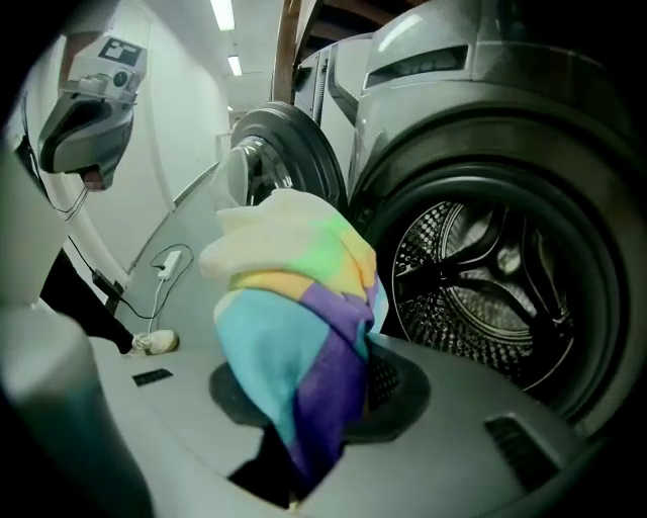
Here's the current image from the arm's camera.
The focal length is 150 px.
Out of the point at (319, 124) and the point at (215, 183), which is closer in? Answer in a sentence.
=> The closer one is the point at (215, 183).
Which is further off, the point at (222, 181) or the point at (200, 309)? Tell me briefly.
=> Looks like the point at (200, 309).
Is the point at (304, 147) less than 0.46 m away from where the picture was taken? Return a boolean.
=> True
